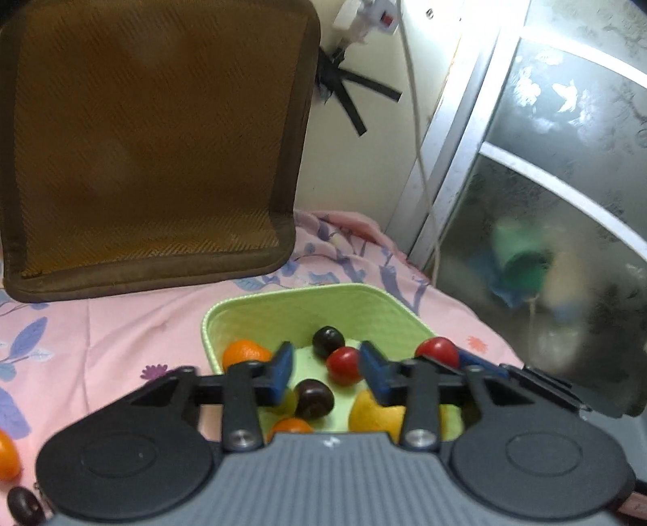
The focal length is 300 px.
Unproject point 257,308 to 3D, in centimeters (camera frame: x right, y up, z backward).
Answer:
(-5.3, -2.2, -21.3)

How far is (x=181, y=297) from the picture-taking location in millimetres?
251

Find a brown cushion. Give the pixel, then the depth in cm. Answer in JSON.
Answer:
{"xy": [149, 137], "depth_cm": 23.9}

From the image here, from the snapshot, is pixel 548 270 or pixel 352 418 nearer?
pixel 352 418

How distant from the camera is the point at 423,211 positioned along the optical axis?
0.563 m

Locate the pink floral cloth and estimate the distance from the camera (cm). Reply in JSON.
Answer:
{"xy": [121, 323], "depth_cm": 20.2}

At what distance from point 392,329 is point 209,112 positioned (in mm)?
286

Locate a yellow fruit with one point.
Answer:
(375, 412)

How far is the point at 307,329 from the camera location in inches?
9.86

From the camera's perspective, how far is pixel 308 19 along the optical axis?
253mm

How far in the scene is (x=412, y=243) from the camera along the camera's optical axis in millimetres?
604

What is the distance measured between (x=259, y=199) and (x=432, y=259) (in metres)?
0.376

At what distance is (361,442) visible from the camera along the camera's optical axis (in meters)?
0.060

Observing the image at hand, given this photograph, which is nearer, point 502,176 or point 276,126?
point 276,126

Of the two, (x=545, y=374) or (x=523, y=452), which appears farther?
(x=545, y=374)

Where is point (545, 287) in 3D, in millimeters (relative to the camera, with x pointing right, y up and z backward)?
(367, -15, -422)

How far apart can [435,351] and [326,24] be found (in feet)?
1.252

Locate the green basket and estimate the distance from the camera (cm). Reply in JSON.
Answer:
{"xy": [311, 307], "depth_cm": 24.6}

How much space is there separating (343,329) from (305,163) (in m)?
0.245

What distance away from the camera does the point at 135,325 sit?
20.3 centimetres

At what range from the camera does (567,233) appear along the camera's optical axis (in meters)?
0.377
